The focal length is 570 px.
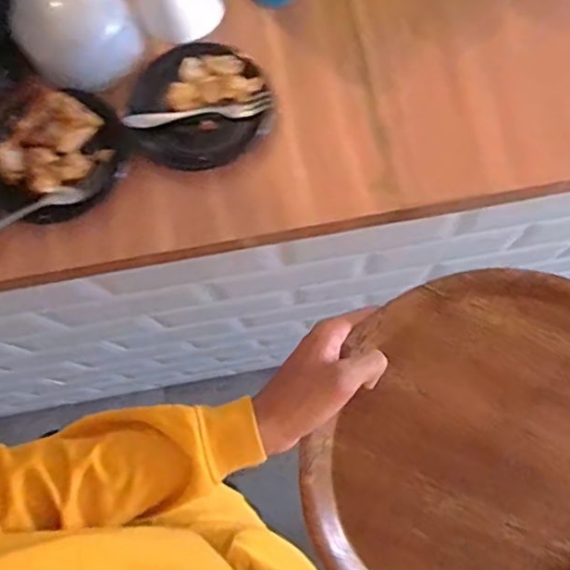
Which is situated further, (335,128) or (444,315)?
(335,128)

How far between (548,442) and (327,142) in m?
0.336

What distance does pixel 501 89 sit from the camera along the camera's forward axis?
574 millimetres

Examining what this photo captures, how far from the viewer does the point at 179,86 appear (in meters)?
0.570

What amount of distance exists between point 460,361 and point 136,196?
0.341 metres

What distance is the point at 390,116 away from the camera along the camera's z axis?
57.0cm

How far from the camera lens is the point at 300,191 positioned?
54.8cm

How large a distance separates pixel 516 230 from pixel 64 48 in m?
0.527

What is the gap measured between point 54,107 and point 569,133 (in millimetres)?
511

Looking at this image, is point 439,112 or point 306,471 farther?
point 439,112

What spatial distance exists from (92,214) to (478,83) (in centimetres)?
41.2

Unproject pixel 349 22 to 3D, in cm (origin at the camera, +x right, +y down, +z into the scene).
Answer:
(6.9, -28.0, 60.3)

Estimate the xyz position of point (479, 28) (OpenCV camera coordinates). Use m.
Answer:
(0.209, -0.276, 0.597)

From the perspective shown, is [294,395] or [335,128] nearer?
[294,395]

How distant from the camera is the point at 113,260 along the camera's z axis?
0.563 m

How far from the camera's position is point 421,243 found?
660mm

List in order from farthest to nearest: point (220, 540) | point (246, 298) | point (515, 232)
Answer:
point (246, 298)
point (515, 232)
point (220, 540)

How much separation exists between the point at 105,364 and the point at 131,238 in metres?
0.559

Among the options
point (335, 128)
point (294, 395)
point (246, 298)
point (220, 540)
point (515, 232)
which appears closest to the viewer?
point (294, 395)

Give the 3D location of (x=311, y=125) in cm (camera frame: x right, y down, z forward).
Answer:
(2.7, -15.9, 56.5)

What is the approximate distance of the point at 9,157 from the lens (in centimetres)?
58.1

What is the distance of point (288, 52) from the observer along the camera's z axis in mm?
589

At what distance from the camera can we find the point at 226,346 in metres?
1.008
